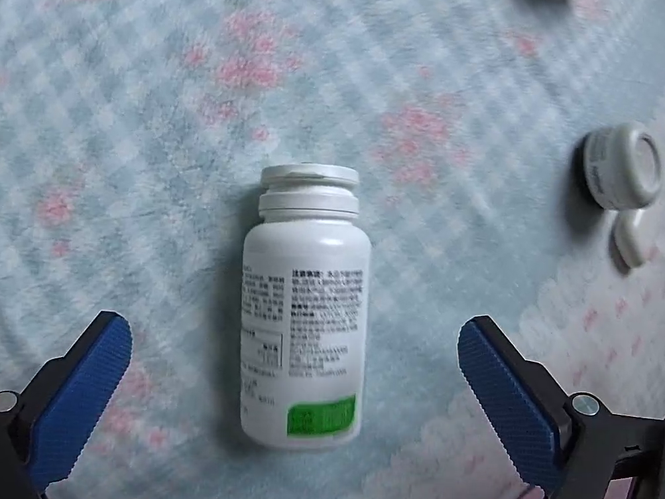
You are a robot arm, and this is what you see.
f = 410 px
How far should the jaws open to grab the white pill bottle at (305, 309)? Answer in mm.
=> approximately 46 millimeters
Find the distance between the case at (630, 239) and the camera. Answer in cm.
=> approximately 21.2 centimeters
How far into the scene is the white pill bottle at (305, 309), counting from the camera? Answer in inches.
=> approximately 5.2 inches
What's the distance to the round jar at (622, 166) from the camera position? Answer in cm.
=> approximately 17.9 centimeters
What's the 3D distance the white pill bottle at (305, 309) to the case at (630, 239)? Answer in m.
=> approximately 0.242 meters
